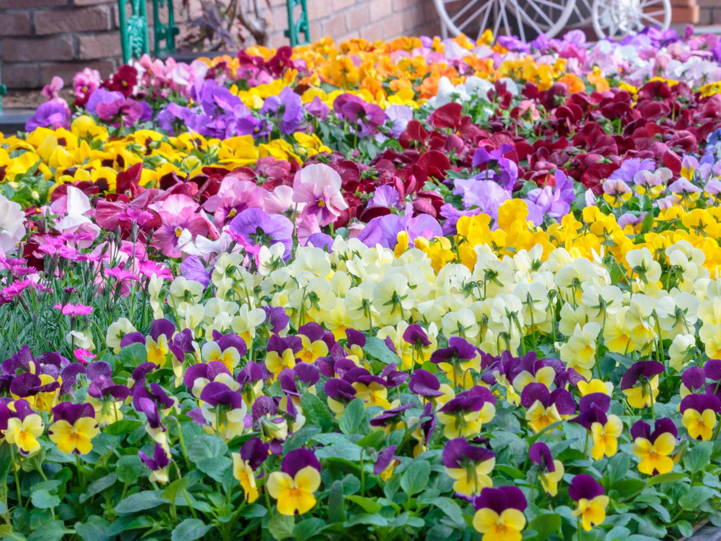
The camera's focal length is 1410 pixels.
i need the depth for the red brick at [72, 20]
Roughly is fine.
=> Its depth is about 11 ft.
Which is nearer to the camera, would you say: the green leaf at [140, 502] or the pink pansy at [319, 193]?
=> The green leaf, it seems.
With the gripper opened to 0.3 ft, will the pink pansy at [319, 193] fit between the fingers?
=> Yes.
